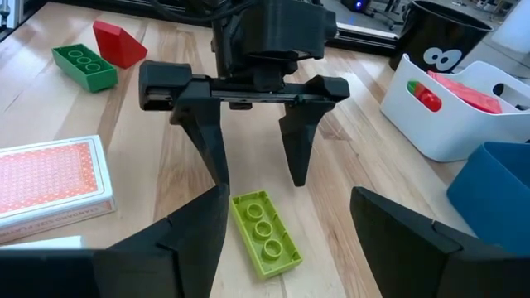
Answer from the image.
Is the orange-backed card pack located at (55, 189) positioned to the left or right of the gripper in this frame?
left
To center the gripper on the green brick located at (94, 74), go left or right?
left
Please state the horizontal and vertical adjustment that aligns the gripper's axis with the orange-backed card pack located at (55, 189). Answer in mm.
150 millimetres to the left and 31 millimetres down
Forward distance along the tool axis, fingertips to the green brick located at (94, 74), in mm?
184 millimetres
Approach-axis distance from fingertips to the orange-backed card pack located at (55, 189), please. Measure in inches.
2.4 inches
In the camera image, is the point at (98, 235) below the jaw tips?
yes
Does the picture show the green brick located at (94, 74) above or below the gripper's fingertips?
above
